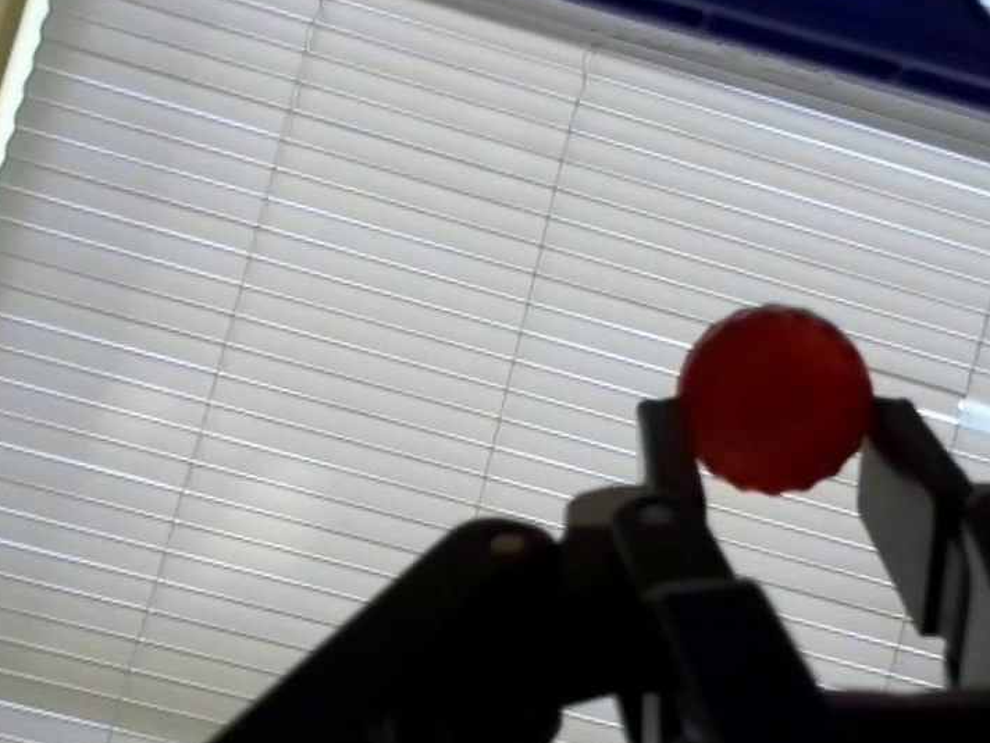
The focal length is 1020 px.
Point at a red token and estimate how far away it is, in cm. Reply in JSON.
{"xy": [773, 380], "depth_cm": 16.1}
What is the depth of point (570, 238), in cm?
72.5
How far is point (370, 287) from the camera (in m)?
0.715
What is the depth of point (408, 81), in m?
0.715
